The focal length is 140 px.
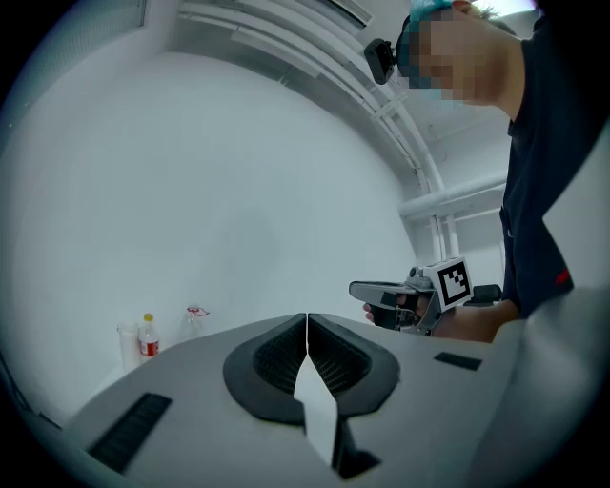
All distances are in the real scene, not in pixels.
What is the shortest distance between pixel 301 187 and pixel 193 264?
644 mm

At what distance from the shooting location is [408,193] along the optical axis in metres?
1.955

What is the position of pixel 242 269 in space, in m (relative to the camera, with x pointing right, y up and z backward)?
(-0.249, -0.101, -0.531)

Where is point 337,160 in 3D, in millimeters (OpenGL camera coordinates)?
(252, 663, -1041)

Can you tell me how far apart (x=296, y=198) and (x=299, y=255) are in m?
0.304

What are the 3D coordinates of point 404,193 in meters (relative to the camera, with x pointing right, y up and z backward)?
(1.606, 0.826, -2.014)

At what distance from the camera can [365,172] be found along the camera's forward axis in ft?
4.206

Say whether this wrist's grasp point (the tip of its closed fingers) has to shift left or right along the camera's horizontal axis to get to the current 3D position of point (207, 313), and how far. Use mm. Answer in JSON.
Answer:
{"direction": "left", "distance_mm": 361}

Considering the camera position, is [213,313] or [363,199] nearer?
[213,313]

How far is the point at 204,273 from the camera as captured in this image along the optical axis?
0.450 meters

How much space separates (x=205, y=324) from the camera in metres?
0.407

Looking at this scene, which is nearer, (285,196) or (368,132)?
(285,196)

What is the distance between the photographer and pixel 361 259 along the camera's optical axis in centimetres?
97.4

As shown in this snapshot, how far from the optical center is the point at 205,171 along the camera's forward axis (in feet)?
1.644

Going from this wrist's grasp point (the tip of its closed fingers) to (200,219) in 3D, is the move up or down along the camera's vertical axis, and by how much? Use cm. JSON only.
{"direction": "up", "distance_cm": 14.4}

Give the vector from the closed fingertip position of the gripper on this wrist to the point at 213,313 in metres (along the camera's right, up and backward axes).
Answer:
(-0.342, -0.200, -0.329)

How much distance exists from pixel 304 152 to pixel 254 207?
1.772ft

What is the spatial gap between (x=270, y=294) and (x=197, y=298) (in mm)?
280

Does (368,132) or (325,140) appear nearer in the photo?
(325,140)

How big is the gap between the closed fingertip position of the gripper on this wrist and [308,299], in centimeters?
60.6

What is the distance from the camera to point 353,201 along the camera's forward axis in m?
1.043

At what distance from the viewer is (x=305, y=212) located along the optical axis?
0.759 m

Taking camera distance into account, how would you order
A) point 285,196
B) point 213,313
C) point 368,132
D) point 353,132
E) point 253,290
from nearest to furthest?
point 213,313, point 253,290, point 285,196, point 353,132, point 368,132

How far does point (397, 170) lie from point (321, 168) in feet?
6.594

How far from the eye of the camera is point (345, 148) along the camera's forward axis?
1168mm

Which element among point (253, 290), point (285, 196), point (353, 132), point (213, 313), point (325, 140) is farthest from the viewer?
point (353, 132)

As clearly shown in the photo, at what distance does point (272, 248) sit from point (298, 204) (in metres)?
0.282
